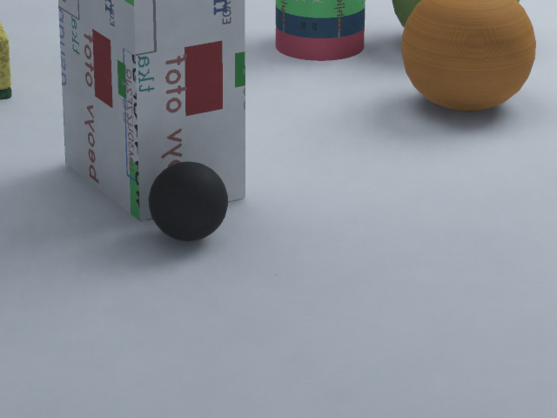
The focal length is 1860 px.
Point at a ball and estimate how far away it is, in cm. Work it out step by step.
Location: (188, 201)
Endpoints: (188, 161), (188, 240)
Size in pixels = 240 - 161 = 79 px
Actual size ≈ 3.9 cm
Depth = focal length × actual size / size in pixels = 1860 × 3.9 / 79 = 91.8 cm
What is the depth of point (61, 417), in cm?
77.0
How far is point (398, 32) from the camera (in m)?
1.24
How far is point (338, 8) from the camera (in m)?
1.18
